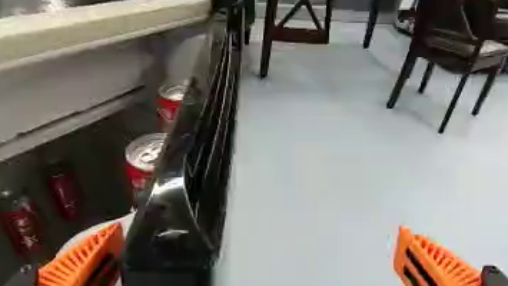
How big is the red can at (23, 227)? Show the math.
Actual span: about 11.4 cm
Edge pixels: (5, 190), (35, 251)
Span in pixels = sqrt((35 - 5)^2 + (251 - 190)^2) = 68 px
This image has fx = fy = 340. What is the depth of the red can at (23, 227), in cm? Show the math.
Distance from the camera = focal length * actual span / span in pixels = 340 * 11.4 / 68 = 57.0 cm
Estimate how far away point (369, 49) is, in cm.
319.4
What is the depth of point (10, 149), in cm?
40.8
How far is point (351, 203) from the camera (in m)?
1.396
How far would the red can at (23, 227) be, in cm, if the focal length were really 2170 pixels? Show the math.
Distance from the camera = focal length * actual span / span in pixels = 2170 * 11.4 / 68 = 363.8 cm
